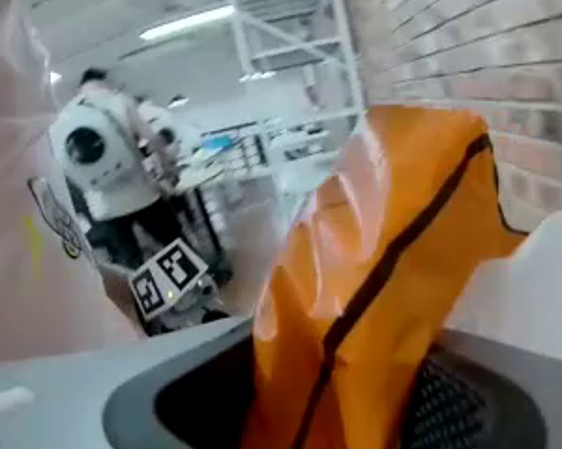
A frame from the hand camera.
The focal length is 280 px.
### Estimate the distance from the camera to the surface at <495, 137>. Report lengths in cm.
42.9

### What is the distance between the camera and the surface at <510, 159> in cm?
39.9

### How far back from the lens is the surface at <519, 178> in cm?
38.6

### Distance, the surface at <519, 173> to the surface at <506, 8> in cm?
28.5

